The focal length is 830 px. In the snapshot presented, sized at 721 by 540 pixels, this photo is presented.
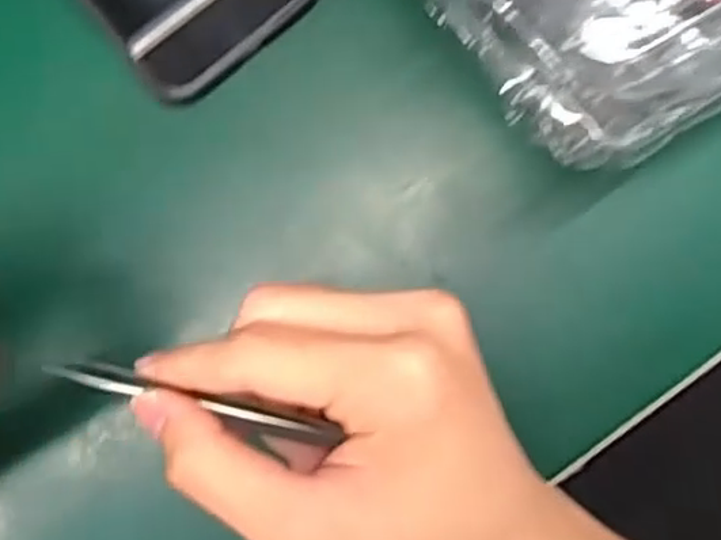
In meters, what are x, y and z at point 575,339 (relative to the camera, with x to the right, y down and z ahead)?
(0.077, 0.025, 0.315)

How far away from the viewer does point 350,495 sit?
23.3 centimetres

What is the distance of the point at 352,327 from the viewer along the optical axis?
0.792ft

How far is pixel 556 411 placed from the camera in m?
0.312

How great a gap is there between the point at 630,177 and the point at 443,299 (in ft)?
0.362

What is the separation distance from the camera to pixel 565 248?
0.314 metres

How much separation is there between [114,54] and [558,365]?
0.203 metres

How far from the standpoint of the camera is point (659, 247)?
1.044 feet

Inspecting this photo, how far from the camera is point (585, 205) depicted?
1.031 feet

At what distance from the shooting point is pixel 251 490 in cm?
23.8

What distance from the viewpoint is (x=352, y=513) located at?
9.12 inches

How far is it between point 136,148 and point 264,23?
0.226 feet

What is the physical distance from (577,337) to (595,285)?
0.066ft

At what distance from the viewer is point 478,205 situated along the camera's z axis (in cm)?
31.1

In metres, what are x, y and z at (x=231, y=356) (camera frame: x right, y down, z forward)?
(-0.038, 0.025, 0.241)

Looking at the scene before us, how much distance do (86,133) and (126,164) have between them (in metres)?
0.020

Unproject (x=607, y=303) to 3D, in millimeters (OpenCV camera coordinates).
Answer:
(89, 11, 316)

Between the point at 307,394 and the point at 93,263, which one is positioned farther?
the point at 93,263

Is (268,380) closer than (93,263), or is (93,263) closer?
(268,380)

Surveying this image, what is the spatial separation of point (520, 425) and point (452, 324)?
84mm
